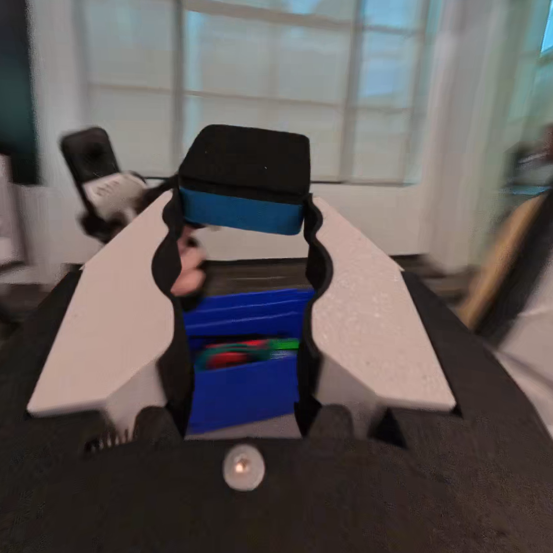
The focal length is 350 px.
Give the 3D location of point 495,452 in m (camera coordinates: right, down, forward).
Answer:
(0.034, 0.026, 0.063)

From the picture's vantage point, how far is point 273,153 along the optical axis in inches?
5.50

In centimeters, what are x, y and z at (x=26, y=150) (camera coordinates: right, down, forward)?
(-92.5, -46.5, 117.7)

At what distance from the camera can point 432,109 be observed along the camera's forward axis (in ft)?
10.577

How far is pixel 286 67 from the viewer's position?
108.72 inches

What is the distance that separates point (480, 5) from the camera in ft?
9.105

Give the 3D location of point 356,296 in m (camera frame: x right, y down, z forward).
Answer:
(0.018, 0.004, 0.087)

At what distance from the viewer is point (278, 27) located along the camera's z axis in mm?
2628

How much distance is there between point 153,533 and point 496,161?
3.904 metres

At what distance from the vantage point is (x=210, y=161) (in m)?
0.131

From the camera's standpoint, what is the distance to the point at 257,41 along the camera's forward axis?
8.591 ft

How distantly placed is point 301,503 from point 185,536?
15mm

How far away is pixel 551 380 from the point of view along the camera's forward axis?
0.418 metres

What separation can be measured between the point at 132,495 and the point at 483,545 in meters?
0.044

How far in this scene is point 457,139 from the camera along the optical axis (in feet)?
10.419
